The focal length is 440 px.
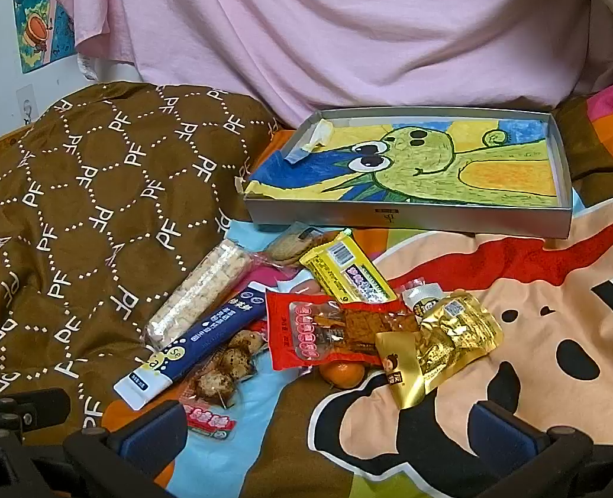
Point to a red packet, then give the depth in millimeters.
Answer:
(324, 338), 339 millimeters

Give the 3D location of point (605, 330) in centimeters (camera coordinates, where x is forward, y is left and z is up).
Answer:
(26.2, -21.8, -5.4)

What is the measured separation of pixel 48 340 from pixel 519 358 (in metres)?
0.421

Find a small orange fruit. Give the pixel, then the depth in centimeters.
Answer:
(342,374), 32.5 centimeters

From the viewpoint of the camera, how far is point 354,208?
43.6cm

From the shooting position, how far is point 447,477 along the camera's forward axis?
22.7 cm

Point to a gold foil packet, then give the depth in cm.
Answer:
(443,349), 31.5 cm

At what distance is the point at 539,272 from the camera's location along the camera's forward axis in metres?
0.355

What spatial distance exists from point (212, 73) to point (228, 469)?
1.963ft

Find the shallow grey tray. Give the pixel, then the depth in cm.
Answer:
(564, 171), 40.9 cm

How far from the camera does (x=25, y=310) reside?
1.219ft

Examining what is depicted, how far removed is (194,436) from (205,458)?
2.2 centimetres

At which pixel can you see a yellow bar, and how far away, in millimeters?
[345, 266], 404 millimeters

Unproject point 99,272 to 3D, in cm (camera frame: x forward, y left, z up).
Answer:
(43.7, 22.4, -2.1)

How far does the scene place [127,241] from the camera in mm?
453

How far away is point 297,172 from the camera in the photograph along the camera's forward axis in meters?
0.571

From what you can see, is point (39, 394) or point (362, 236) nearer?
point (39, 394)

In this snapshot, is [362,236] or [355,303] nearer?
[355,303]

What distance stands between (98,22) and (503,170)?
705mm

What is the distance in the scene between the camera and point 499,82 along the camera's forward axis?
569mm

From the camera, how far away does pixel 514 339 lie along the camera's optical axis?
30.8 cm

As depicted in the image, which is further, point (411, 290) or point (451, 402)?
point (411, 290)
